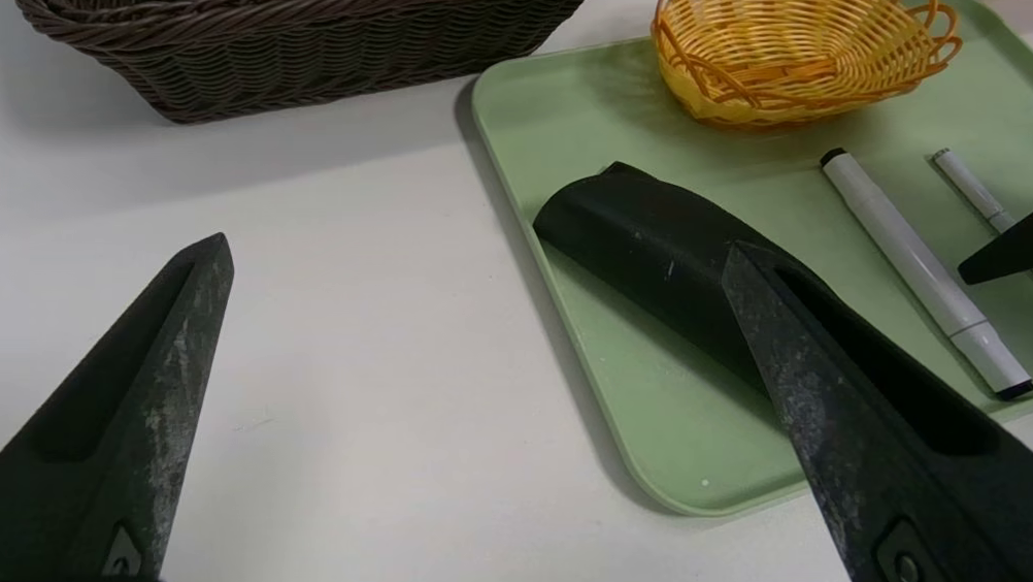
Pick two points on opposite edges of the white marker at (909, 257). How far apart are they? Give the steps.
Real size ≈ 15.0 cm
Edge pixels: (825, 155), (1022, 394)
Apparent size = √((1022 - 825)² + (394 - 155)²) = 310 px
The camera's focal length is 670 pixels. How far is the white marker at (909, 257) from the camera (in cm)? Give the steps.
Depth = focal length · real size / apparent size = 670 · 15.0 / 310 = 32.4 cm
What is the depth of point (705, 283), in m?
0.296
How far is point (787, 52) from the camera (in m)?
0.410
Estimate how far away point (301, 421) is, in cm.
29.3
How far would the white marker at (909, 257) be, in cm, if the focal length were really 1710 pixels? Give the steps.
Depth = focal length · real size / apparent size = 1710 · 15.0 / 310 = 82.7 cm
